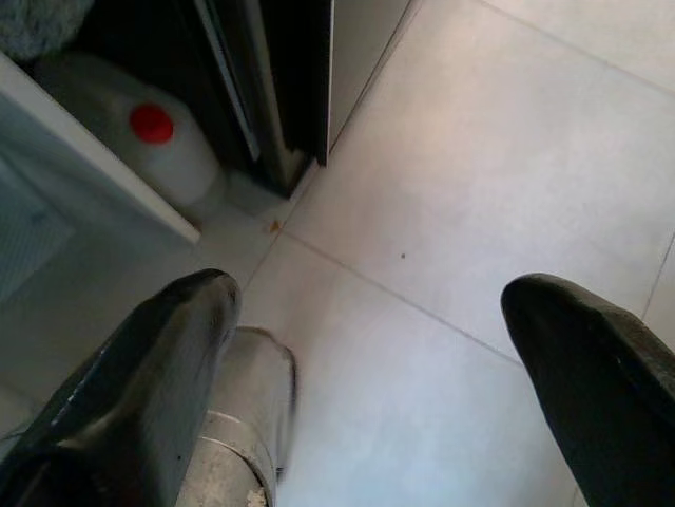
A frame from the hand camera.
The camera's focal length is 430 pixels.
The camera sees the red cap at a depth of four hundred fifty-eight millimetres.
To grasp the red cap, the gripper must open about forty-five millimetres.
